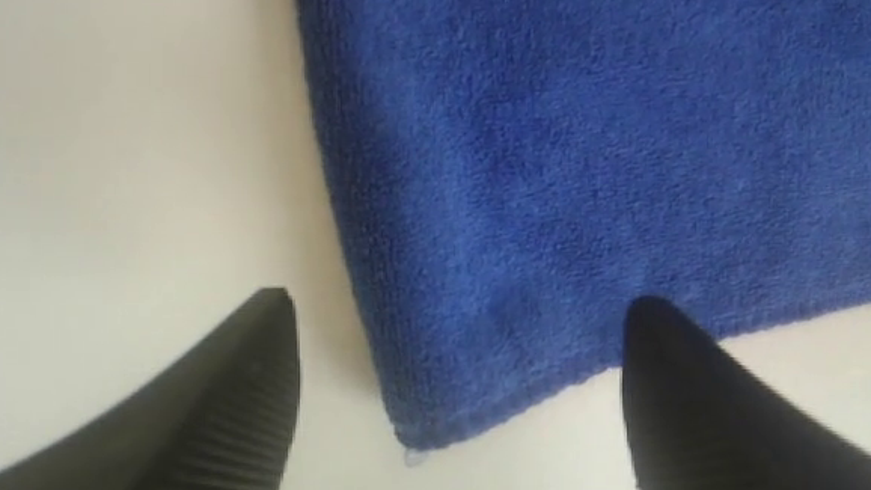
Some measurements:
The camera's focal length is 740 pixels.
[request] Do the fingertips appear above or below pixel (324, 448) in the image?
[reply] above
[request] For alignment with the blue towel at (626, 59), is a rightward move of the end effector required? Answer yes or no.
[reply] yes
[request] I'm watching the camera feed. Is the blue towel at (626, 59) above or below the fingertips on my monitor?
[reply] above
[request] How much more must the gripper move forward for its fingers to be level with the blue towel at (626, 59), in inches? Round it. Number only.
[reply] 3
